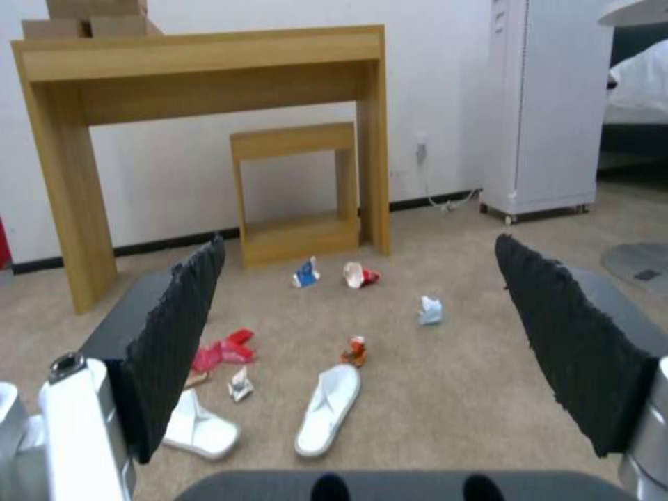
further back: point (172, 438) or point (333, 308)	point (333, 308)
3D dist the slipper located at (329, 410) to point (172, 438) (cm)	36.0
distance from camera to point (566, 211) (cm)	194.7
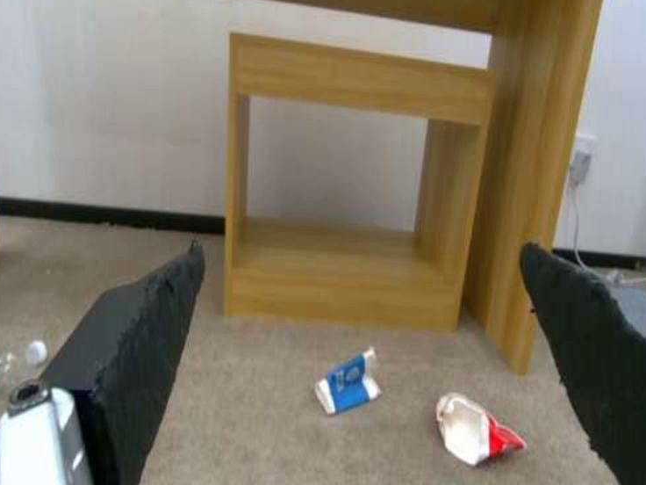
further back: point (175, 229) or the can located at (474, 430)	point (175, 229)
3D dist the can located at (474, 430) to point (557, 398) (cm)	30.6
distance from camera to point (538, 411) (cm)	82.0
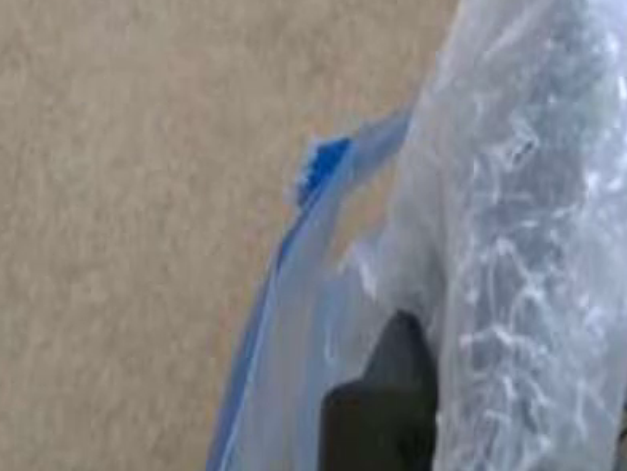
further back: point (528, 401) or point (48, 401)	point (48, 401)
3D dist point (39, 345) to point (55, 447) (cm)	4.7
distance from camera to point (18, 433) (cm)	41.2
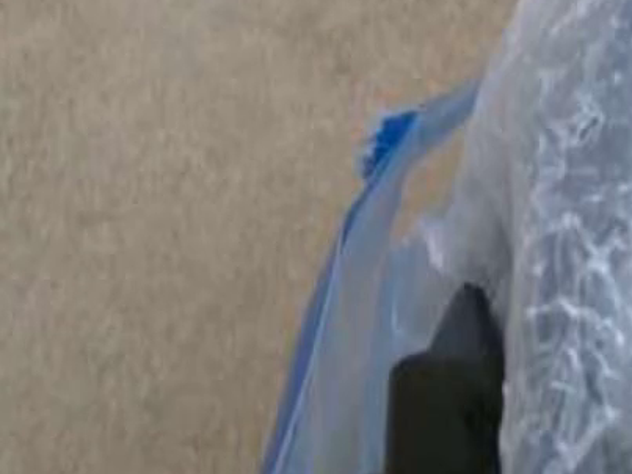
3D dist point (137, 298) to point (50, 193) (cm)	7.2
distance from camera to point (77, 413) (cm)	43.6
